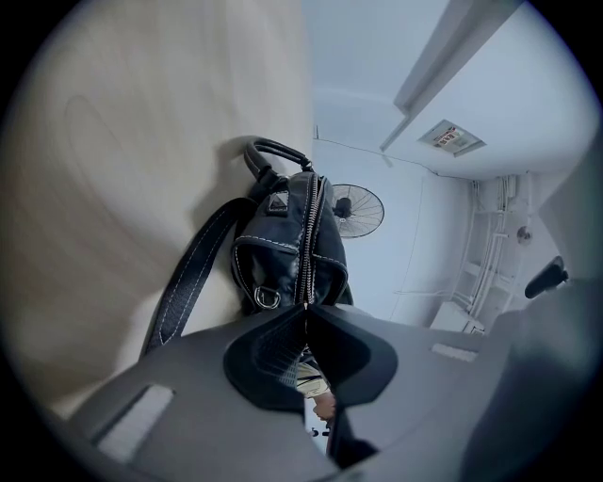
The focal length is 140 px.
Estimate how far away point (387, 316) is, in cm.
174.3
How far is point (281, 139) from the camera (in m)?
0.256
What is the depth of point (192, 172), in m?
0.092
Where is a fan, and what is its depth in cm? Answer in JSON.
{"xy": [359, 211], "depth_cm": 128.7}
